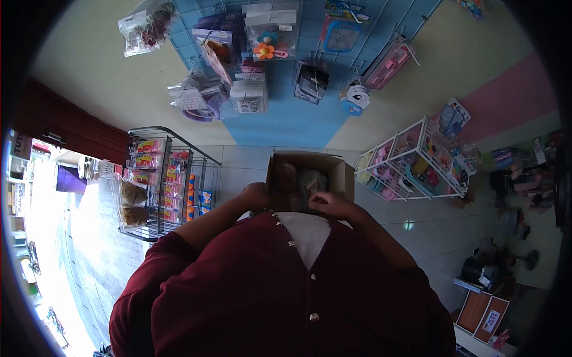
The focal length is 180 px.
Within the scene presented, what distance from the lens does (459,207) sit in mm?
1274

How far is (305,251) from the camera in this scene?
23.1 cm

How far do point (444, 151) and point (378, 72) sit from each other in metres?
0.579

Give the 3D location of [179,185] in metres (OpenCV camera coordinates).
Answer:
(-0.533, 0.002, 0.795)

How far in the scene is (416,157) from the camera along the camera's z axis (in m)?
0.775

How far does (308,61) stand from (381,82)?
219 millimetres

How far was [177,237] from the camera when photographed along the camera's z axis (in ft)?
1.032

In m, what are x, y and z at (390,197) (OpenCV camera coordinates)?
(0.787, 0.100, 1.245)

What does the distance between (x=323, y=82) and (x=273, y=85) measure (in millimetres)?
228

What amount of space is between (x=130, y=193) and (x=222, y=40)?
2.041ft

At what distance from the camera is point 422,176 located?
841mm

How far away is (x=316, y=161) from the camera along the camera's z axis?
56.6 cm

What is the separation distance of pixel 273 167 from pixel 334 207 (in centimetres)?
24.8

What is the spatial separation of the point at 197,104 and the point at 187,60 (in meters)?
0.163

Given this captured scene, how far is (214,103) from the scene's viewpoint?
20.30 inches

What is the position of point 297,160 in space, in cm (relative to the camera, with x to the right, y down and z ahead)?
(3.2, -7.7, 56.7)

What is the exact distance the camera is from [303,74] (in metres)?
0.454

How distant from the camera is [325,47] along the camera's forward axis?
0.966 feet
